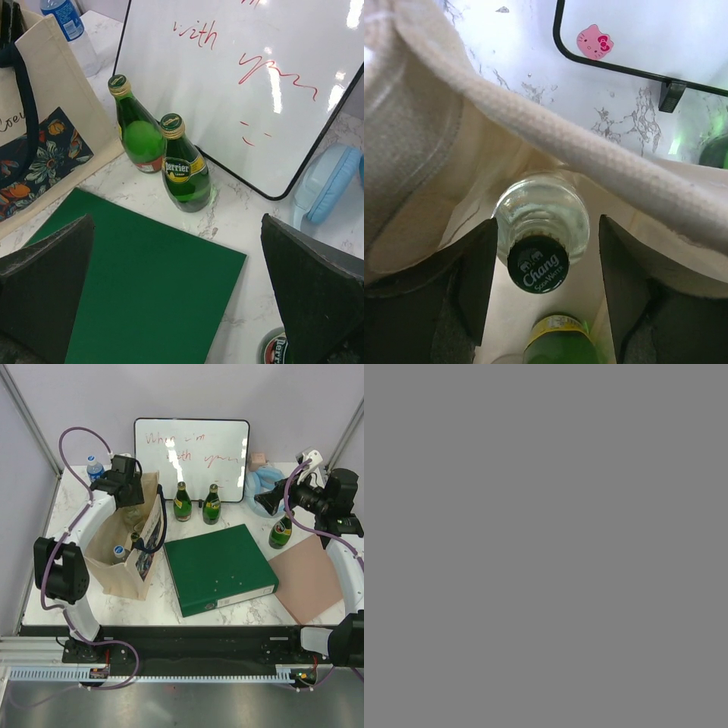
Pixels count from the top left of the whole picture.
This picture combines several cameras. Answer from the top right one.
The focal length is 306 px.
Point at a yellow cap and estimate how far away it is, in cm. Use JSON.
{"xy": [558, 322], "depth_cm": 28.7}
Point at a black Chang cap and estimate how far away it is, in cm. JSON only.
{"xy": [540, 264], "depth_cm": 13.0}
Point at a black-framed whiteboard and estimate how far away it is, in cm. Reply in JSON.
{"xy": [670, 39], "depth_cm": 23.4}
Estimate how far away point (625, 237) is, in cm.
11.5
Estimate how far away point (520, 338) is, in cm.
31.5
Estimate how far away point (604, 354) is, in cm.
27.8
